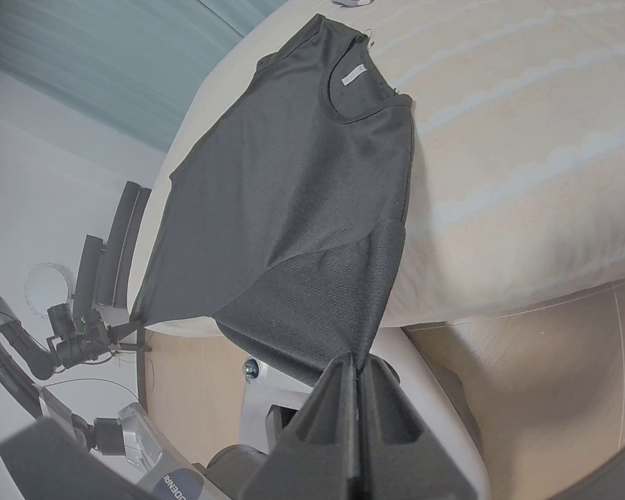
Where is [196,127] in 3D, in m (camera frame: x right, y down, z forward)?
(-0.410, -0.405, 0.681)

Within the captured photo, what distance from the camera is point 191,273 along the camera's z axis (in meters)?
0.340

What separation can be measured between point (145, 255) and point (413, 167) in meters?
0.829

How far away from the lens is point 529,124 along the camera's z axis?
0.091m

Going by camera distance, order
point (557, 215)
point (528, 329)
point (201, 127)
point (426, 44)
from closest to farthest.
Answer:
1. point (557, 215)
2. point (426, 44)
3. point (528, 329)
4. point (201, 127)

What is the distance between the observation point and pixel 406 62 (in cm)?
17.5

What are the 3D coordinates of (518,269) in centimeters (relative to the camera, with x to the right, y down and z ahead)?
(11.9, 1.3, 9.8)

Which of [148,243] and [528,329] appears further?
[148,243]

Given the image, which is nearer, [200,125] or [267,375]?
[267,375]

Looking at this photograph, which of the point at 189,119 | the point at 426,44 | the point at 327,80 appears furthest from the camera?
the point at 189,119

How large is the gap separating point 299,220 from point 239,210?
0.115 metres

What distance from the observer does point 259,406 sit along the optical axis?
43.5 centimetres

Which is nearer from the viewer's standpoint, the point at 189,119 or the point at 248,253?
the point at 248,253

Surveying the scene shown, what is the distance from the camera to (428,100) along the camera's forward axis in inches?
5.88

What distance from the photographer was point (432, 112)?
14.4 cm

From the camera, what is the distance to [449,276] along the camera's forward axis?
121mm

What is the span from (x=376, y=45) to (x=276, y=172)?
207 millimetres

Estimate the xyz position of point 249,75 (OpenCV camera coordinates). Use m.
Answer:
(-0.179, -0.440, 0.485)

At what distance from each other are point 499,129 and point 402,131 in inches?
2.86

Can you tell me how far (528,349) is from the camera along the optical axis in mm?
319

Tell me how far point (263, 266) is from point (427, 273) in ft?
0.485

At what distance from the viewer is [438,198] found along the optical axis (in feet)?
0.422

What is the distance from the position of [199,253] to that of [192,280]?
4.2cm
